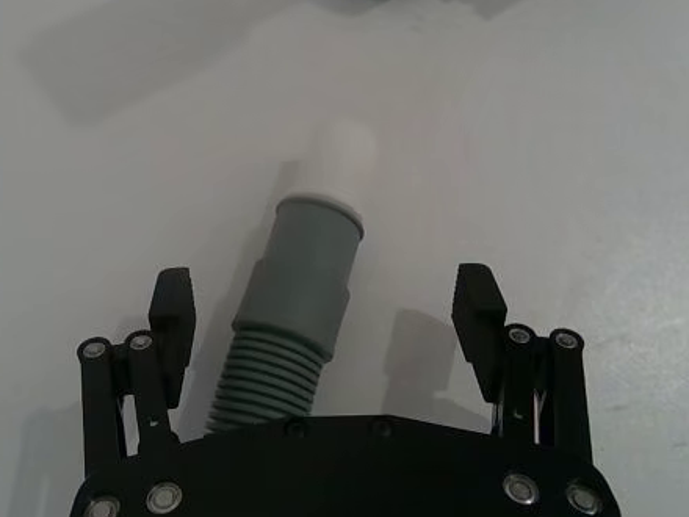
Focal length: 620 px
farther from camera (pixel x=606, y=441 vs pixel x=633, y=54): Pixel x=633, y=54
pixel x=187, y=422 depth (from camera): 17.1 cm
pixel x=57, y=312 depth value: 17.9 cm
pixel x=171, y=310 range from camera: 15.1 cm
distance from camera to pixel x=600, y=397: 17.7 cm
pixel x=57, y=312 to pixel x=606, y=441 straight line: 15.9 cm
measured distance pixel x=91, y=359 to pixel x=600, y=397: 13.5 cm
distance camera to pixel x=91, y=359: 14.2 cm
